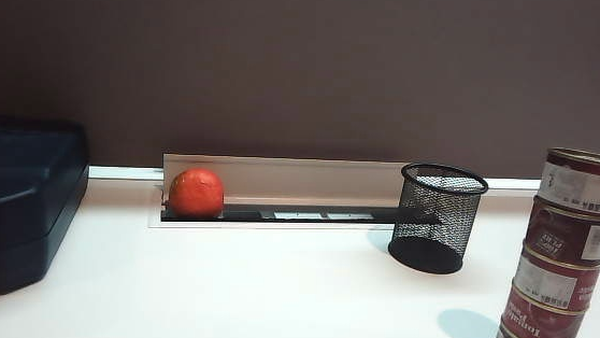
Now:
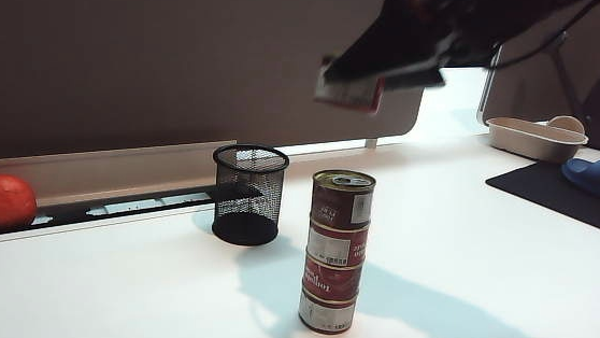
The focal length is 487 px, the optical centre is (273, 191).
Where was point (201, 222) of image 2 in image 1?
[378, 241]
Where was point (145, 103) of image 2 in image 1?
[332, 117]
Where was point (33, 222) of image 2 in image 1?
[219, 215]
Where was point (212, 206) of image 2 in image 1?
[390, 226]
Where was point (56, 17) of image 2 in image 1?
[266, 29]
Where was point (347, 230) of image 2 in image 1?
[575, 267]
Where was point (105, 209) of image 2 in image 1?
[278, 215]
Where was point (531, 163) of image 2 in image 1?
out of view
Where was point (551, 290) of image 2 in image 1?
out of view
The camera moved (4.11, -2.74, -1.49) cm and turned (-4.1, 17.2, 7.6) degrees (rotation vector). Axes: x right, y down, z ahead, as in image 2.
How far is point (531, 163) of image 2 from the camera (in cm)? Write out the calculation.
In image 1: out of view, so can't triangulate
Estimated depth: about 96.8 cm
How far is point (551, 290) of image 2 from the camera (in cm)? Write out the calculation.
In image 1: out of view, so can't triangulate
Estimated depth: about 55.3 cm
